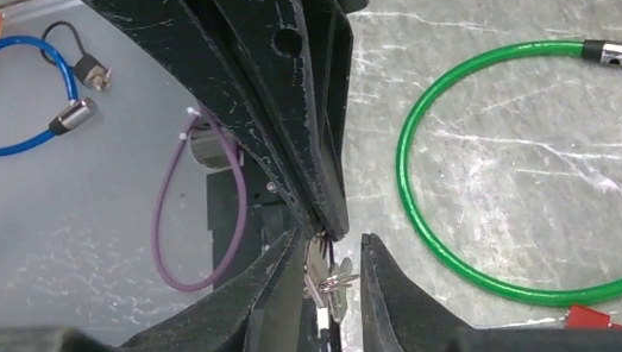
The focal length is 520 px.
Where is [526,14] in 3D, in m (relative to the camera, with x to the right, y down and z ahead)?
(0.232, -0.174, 0.539)

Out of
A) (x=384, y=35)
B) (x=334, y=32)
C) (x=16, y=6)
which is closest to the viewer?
(x=334, y=32)

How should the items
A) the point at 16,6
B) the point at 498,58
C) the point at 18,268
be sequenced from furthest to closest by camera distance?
the point at 16,6
the point at 18,268
the point at 498,58

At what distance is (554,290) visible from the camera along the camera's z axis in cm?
42.7

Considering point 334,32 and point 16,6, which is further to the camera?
point 16,6

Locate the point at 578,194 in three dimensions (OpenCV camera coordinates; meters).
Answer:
(0.246, 0.017, 0.456)

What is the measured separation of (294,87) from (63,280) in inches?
21.47

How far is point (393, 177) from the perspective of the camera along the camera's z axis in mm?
520

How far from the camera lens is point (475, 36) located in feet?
1.800

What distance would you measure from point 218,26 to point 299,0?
23mm

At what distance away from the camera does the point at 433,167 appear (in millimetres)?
510

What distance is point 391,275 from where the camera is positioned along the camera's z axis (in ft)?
0.346

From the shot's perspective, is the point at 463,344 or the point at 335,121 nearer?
the point at 463,344

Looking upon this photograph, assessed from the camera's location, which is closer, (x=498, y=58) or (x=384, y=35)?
(x=498, y=58)

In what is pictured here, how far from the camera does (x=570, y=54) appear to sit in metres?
0.504

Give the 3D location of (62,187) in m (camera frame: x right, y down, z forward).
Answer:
(-0.299, 0.014, 0.647)

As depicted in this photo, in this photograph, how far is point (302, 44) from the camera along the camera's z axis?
5.41 inches

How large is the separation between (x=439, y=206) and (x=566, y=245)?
12.0cm

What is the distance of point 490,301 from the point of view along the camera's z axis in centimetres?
44.8

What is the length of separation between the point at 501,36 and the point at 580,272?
0.259 m

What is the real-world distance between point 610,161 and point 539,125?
7.3cm

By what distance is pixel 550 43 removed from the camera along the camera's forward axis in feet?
1.667
